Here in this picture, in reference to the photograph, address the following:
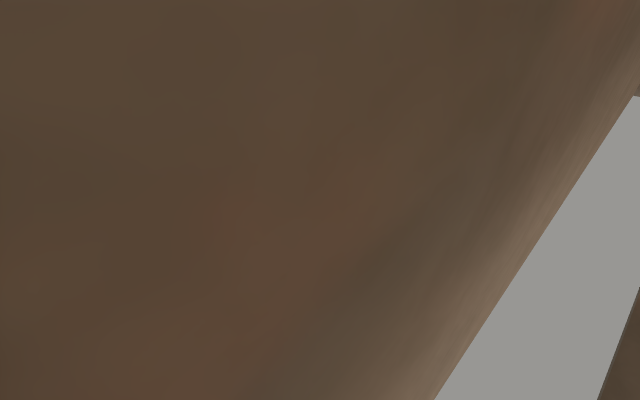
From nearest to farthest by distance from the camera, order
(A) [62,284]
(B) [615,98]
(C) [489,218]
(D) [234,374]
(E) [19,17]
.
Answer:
(E) [19,17], (A) [62,284], (D) [234,374], (C) [489,218], (B) [615,98]

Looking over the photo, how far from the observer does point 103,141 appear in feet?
0.467

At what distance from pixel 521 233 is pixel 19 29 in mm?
1667

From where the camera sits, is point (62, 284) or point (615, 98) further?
point (615, 98)

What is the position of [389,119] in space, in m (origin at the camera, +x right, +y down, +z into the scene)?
(0.064, -0.074, 0.298)

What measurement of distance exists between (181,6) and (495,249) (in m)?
1.172

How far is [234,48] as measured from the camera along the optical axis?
0.167 m

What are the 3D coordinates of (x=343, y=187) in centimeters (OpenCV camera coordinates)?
(2.1, -1.1, 29.0)

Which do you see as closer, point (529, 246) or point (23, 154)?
point (23, 154)

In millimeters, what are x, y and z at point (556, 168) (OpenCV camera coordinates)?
(994, -132, 1357)

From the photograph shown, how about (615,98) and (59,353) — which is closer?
(59,353)

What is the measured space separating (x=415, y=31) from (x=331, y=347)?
1.229 ft

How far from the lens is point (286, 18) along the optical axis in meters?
0.181

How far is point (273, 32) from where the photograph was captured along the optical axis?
0.587ft

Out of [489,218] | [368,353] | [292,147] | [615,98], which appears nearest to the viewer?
[292,147]

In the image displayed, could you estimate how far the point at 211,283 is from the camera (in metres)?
0.224

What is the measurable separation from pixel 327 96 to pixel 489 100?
0.339 meters

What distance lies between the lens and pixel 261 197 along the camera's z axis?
22.4cm

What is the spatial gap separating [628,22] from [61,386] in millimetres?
1662

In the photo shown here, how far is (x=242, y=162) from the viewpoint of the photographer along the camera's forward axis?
20.0cm

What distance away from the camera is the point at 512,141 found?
25.60 inches

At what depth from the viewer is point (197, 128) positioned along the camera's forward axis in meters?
0.171

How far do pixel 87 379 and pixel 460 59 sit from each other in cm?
41.6
